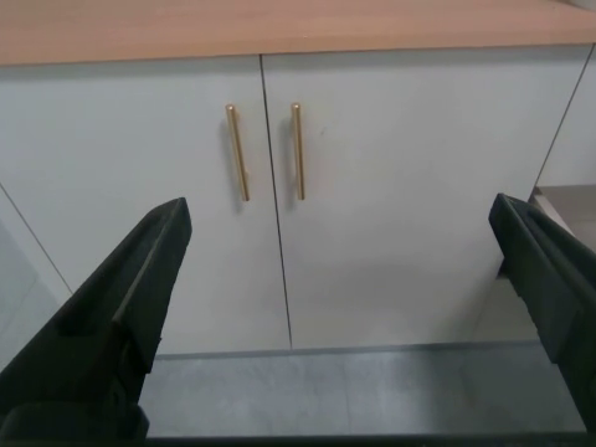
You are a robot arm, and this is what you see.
(1) Range to the cabinet doors at (x=265, y=198)?
Solution: 63.4 cm.
(2) Camera-to-point at (x=304, y=188) range?
Solution: Depth: 62.3 cm.
(3) which of the point at (x=206, y=50) and the point at (x=399, y=143) does the camera see from farther away
Solution: The point at (x=399, y=143), by depth.
